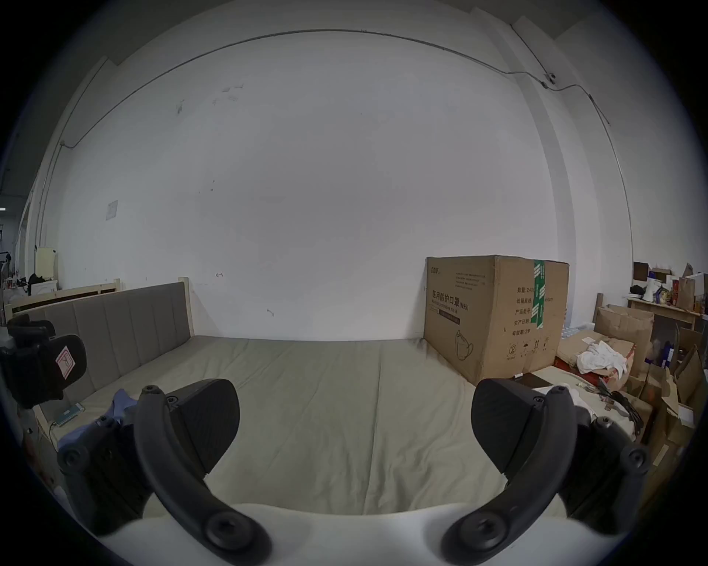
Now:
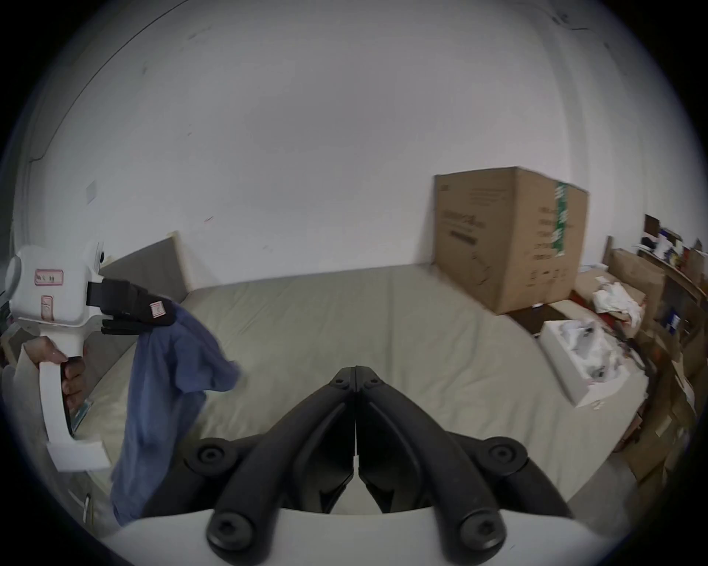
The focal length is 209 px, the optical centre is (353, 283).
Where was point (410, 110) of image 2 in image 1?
[410, 196]
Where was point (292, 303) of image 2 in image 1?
[289, 367]
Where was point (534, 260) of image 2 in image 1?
[512, 336]
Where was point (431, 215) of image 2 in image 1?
[423, 294]
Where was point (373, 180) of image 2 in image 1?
[372, 261]
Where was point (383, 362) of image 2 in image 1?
[368, 427]
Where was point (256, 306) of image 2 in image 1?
[255, 365]
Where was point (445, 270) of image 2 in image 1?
[433, 346]
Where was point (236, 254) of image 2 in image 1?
[240, 312]
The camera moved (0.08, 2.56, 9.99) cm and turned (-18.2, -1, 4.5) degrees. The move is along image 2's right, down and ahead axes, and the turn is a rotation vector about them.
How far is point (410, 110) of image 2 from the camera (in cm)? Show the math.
Match in image 1: (410, 196)
Lens distortion: too large to triangulate
Estimated depth ≈ 83.9 cm
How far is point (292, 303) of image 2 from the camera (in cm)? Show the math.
Match in image 1: (289, 367)
Lens distortion: too large to triangulate
Estimated depth ≈ 81.9 cm
